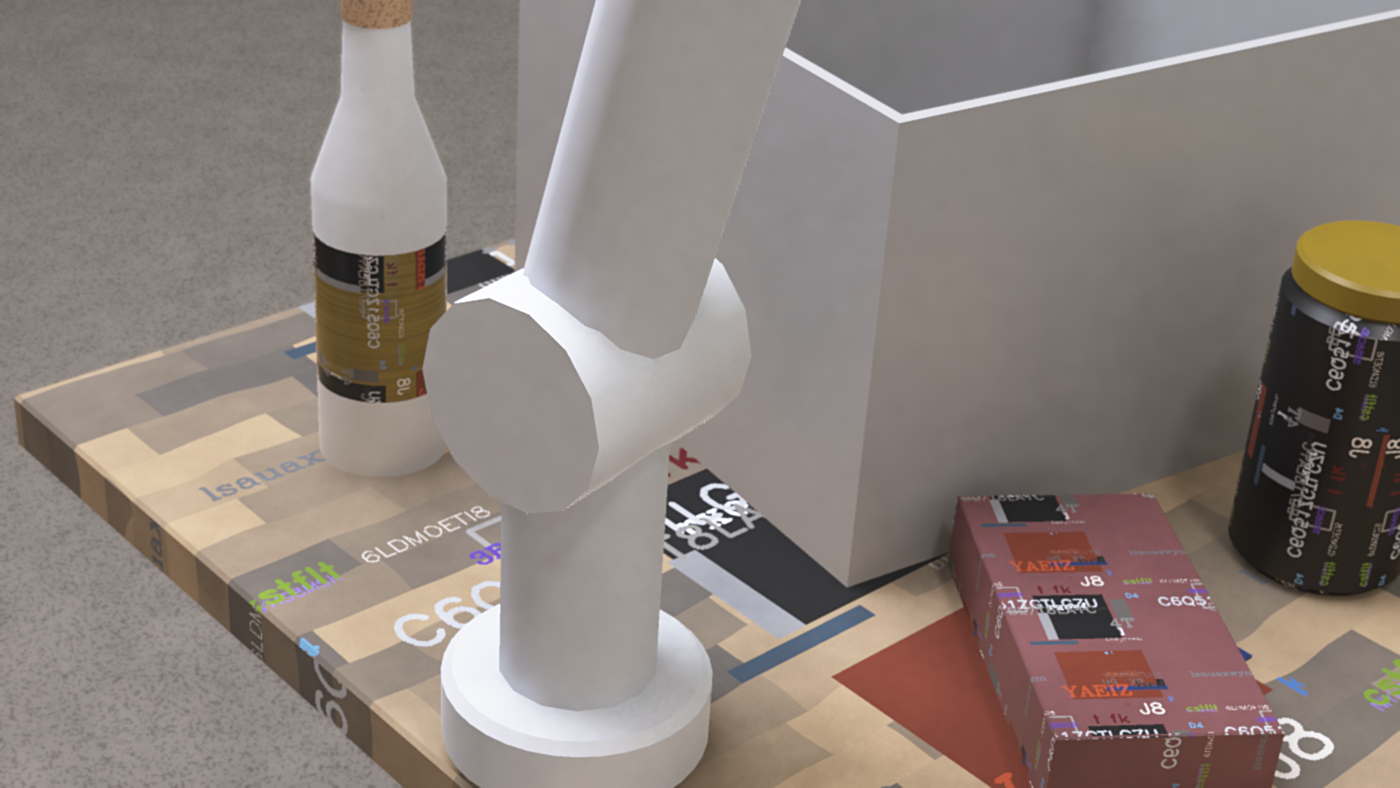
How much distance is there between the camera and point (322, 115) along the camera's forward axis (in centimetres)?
318.9

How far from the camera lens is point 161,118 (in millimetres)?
3145

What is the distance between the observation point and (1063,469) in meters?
1.00

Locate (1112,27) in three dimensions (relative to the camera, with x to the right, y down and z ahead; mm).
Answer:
(246, -219, 1297)

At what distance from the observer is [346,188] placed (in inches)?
37.03

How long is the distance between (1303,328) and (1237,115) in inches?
4.10

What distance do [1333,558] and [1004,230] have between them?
212mm

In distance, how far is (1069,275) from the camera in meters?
0.94

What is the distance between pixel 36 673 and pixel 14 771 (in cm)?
14.0

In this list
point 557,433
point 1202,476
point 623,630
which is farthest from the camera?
point 1202,476

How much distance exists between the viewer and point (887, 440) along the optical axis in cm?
92.5

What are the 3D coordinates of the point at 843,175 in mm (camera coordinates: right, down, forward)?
(58, -89, 884)

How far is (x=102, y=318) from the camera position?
8.584 feet

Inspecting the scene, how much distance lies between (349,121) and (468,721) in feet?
0.92

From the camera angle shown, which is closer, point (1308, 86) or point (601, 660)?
point (601, 660)

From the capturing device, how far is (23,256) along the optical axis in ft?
9.00

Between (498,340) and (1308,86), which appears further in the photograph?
(1308,86)
